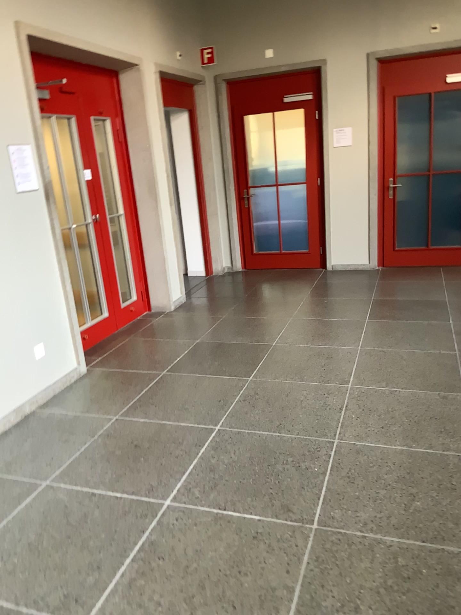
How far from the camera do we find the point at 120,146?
4.93 meters

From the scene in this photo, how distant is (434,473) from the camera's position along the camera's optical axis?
95.7 inches

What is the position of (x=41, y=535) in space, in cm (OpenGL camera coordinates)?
(-84, -102, -225)

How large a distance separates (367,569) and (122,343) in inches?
120

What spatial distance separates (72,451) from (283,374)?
1.52m

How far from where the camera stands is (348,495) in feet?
7.65

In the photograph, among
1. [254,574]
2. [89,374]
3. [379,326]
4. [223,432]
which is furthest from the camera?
[379,326]

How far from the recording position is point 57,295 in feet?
12.2

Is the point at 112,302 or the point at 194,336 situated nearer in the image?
the point at 194,336

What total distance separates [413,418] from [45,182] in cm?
285

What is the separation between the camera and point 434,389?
10.6ft

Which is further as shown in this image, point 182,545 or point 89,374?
point 89,374

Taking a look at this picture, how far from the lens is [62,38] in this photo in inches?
149

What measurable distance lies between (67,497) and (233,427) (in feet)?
3.22

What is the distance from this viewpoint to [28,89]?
334 cm

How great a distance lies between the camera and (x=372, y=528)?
212cm

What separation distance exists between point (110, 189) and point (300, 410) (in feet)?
9.46

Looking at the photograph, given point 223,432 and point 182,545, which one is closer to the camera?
point 182,545

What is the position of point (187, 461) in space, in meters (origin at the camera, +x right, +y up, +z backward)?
(-0.23, -0.82, -2.70)

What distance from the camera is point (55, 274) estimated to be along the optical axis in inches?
145

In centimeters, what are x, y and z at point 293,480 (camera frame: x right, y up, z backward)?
(30, -85, -247)

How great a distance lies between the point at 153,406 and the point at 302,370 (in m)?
1.10

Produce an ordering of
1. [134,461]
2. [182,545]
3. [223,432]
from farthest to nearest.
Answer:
[223,432]
[134,461]
[182,545]
